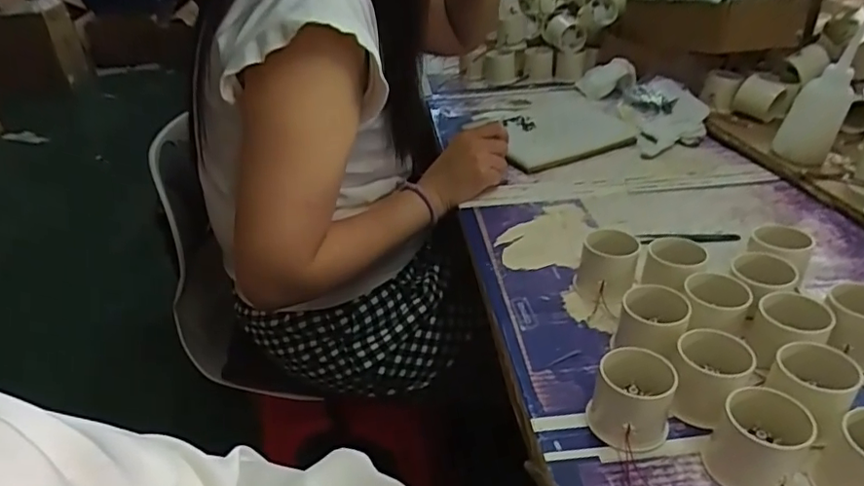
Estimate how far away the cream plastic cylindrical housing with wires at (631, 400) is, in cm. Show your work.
Edges: (634, 346), (634, 453)
Actual size ~ 7.5 cm
Size in pixels = 453 - 346 = 107 px
Focal length ~ 580 px
Depth = focal length * actual size / size in pixels = 580 * 7.5 / 107 = 40.7 cm
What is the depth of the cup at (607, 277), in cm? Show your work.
Edges: (613, 228), (593, 310)
Actual size ~ 7.9 cm
Size in pixels = sqrt((613 - 593)**2 + (310 - 228)**2) = 84 px
Depth = focal length * actual size / size in pixels = 580 * 7.9 / 84 = 54.5 cm
